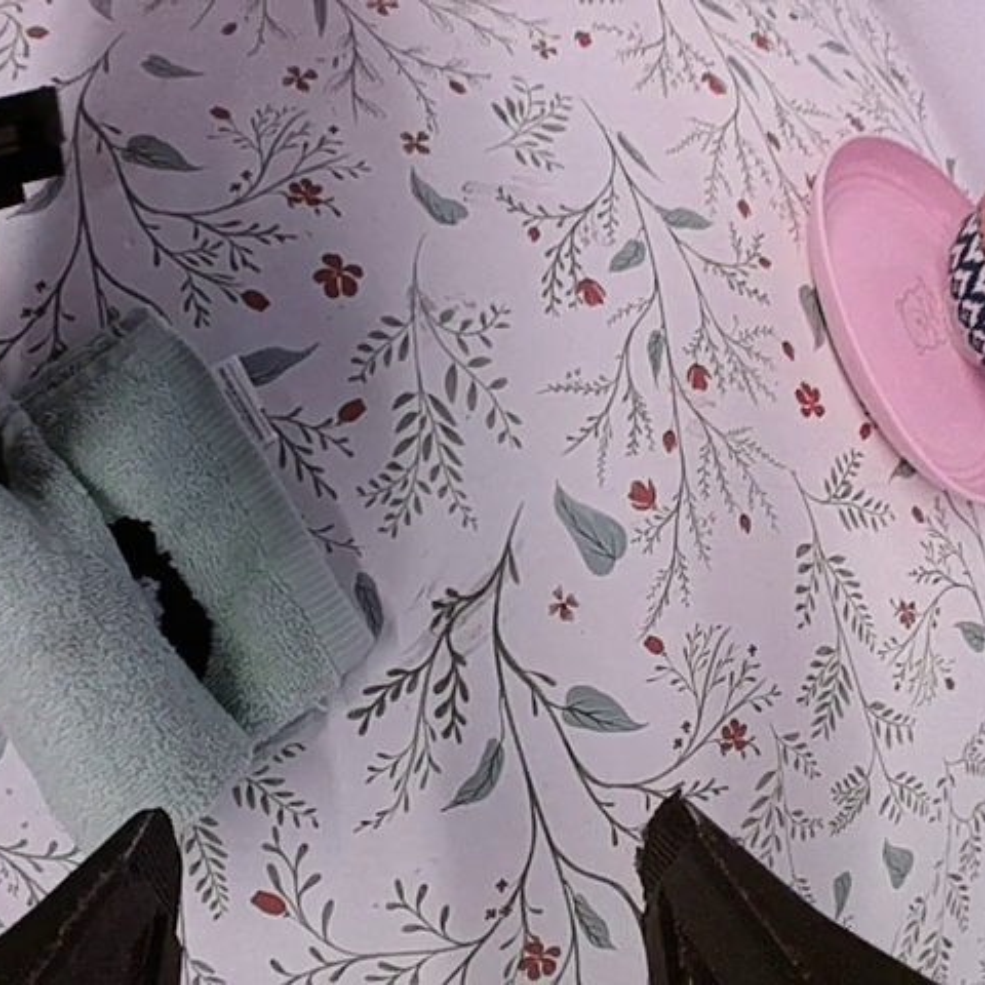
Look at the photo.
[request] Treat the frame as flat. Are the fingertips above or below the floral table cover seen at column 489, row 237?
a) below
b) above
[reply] a
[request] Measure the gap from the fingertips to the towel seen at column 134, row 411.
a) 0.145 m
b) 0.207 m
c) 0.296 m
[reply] a
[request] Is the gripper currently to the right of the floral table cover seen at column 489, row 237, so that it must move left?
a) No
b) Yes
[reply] a
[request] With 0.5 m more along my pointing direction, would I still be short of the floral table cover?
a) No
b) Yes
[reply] a
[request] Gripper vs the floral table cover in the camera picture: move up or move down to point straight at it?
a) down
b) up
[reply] b
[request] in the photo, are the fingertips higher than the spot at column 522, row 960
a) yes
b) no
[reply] a
